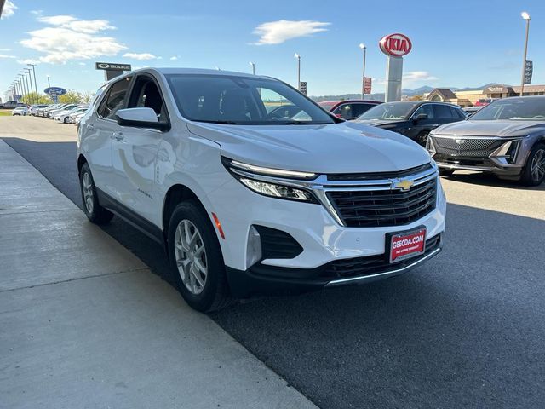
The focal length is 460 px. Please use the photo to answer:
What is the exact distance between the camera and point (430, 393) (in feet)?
8.05

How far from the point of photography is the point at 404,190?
2.94m

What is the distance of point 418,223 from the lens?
3.07 m

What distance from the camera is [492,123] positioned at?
28.1ft

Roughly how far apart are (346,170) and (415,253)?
31.7 inches

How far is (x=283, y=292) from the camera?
9.23ft

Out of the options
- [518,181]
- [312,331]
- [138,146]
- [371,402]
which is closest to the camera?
[371,402]

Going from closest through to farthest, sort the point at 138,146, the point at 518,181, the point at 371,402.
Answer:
the point at 371,402
the point at 138,146
the point at 518,181

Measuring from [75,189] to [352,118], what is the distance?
9.30 metres

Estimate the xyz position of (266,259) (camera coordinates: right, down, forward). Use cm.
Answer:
(-3, 33, 276)

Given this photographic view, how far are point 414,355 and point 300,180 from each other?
129 cm

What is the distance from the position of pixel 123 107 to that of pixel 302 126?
6.56 ft

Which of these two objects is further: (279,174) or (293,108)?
(293,108)

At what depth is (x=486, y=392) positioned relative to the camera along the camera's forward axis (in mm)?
2459

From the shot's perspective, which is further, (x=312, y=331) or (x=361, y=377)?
(x=312, y=331)

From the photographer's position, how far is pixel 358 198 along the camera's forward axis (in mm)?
2758

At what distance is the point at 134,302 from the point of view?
3514 millimetres

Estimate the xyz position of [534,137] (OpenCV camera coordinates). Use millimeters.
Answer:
(4589, -1171, 8000)

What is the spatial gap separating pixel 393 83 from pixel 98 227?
18229 millimetres

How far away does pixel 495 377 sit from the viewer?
102 inches

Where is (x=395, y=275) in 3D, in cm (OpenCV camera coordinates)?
(79, 46, 295)

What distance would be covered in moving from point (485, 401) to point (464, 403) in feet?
0.39

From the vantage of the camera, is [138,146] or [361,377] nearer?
[361,377]
